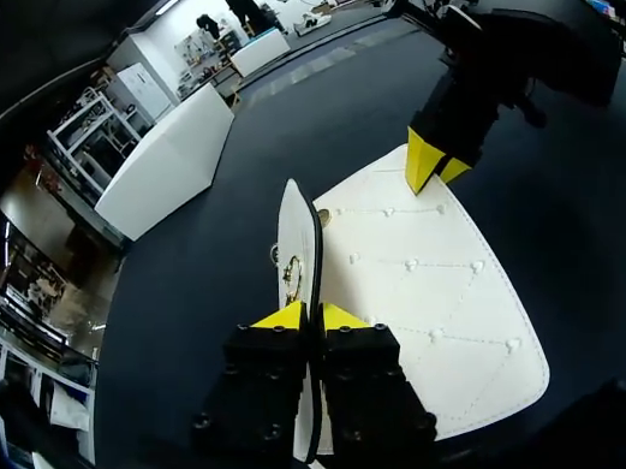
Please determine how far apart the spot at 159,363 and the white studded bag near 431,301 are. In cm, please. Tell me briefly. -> Approximately 34 cm.
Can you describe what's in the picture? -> Black grippers with yellow tips are holding a white quilted bag-like item on a dark table, with a white box and workshop shelving in the background.
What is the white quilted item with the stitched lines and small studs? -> It looks like a bag or purse.
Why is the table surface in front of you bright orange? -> It isn't; it's dark, nearly black.
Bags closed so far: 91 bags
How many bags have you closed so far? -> I have closed 91 bags so far.
